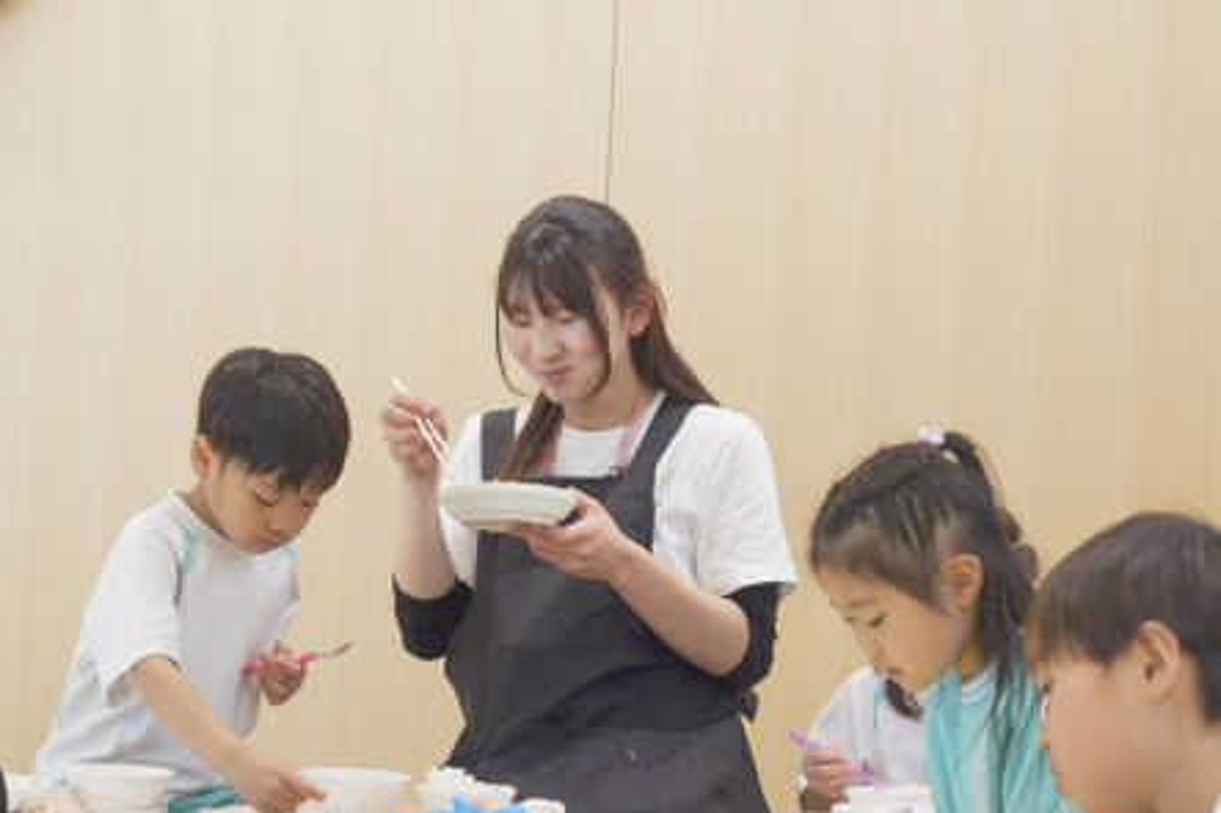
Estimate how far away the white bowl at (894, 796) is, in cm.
249.9
